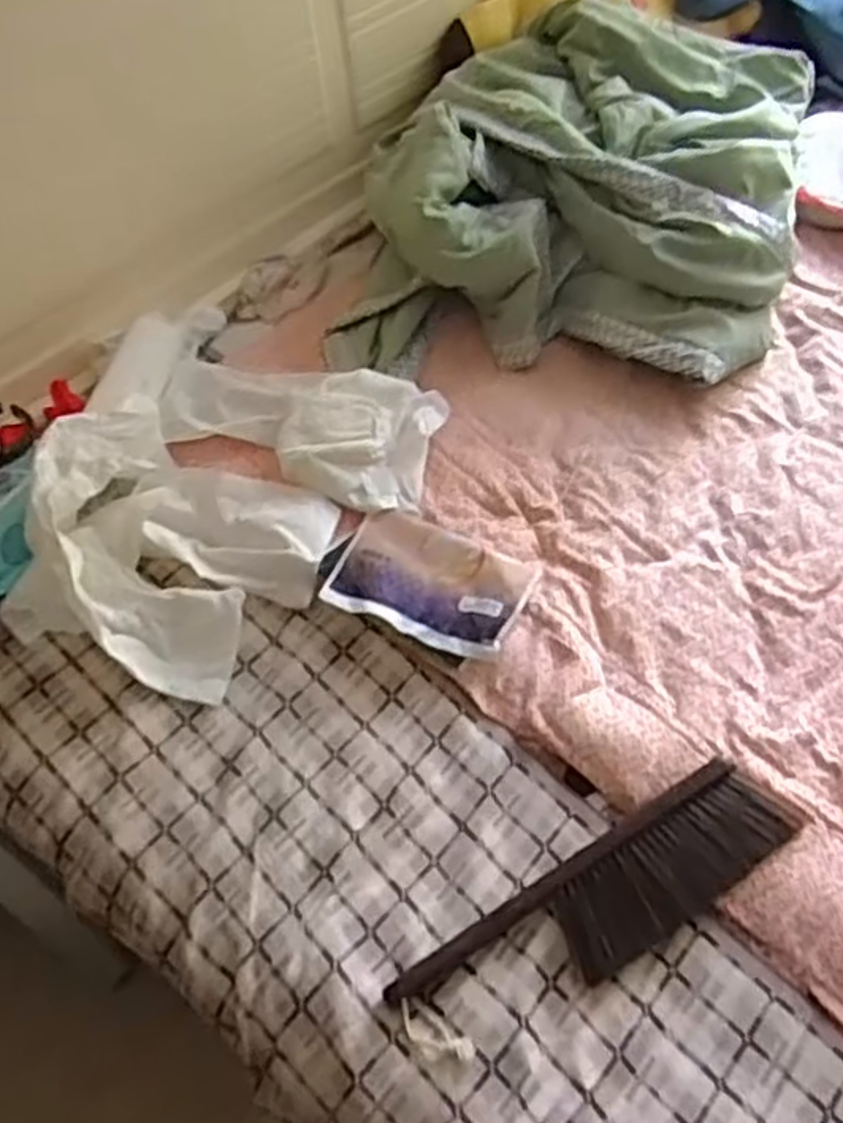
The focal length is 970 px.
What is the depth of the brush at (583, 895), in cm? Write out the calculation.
Edge pixels: (391, 1007), (737, 768)
Real size parallel to the image plane ≈ 35.6 cm
Apparent size = √((737 - 391)² + (1007 - 768)²) = 421 px
Distance from the camera = focal length × real size / apparent size = 970 × 35.6 / 421 = 82.0 cm
